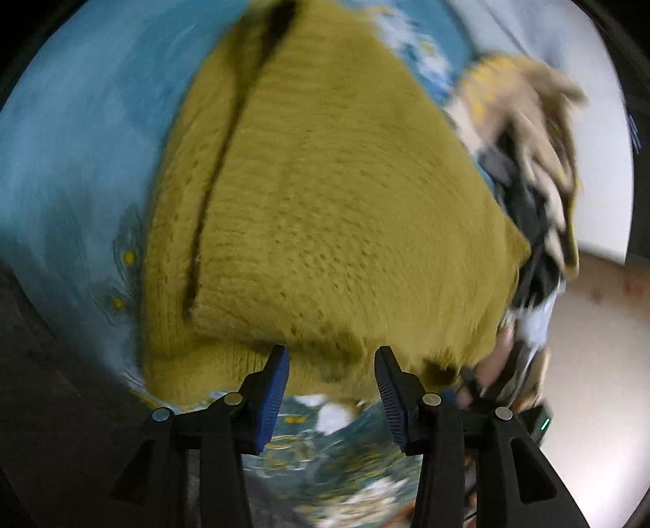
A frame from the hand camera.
deeper of the point at (129,177) and the point at (514,295):
point at (514,295)
depth of the point at (539,304) (cm):
37
distance camera to the point at (328,441) (cm):
24
depth of the point at (358,425) (cm):
26
depth of the point at (267,102) (cm):
11
Euclidean the point at (494,195)–the point at (267,102) (cm):
39
